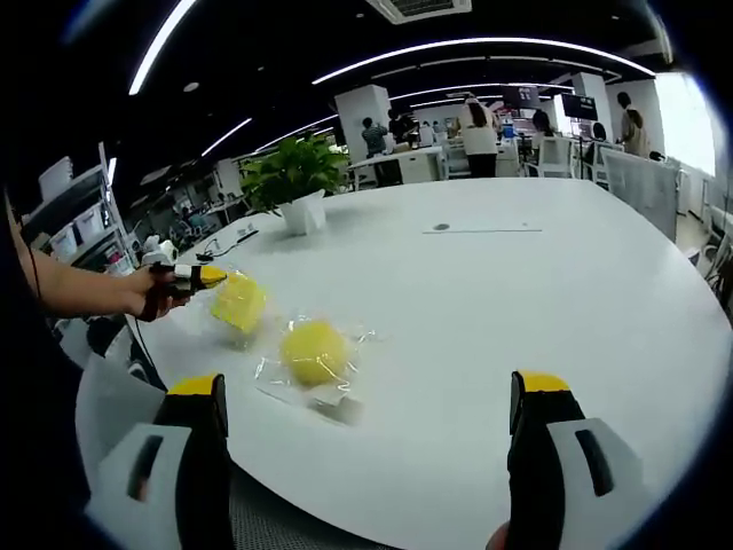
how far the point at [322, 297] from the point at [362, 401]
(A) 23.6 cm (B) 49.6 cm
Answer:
A
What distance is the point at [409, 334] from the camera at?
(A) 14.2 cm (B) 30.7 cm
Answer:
B
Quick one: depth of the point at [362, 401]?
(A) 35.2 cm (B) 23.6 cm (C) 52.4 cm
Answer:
B
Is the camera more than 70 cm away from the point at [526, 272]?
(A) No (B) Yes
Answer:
A
